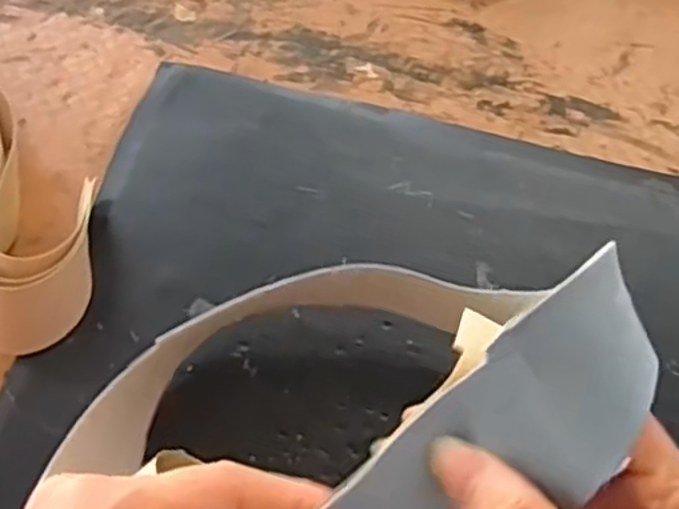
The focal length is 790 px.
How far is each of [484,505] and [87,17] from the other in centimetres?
38.8

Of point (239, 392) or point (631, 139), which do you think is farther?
point (631, 139)

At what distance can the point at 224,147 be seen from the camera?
43.1cm

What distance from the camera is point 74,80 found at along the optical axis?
0.477 metres

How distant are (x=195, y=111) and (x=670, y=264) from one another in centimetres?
26.4

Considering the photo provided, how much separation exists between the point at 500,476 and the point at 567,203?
20.4 centimetres

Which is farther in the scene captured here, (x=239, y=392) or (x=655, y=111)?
(x=655, y=111)

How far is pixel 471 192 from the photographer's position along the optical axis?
426 mm

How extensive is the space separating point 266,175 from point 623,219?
190 mm

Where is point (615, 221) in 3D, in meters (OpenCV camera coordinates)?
(0.144, -0.018, 0.412)

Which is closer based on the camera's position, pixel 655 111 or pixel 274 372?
pixel 274 372

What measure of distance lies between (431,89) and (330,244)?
0.124 meters

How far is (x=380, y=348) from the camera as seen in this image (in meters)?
0.396

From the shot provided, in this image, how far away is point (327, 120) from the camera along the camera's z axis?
17.08 inches

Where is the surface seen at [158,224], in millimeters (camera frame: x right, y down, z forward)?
(-95, -18, 421)

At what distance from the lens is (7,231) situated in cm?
43.0

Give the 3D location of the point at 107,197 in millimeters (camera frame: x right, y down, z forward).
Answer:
(-125, -32, 429)

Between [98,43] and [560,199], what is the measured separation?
0.970 ft

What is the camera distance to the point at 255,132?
0.433 metres

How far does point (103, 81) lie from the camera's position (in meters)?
0.476

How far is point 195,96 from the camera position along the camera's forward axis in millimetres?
439
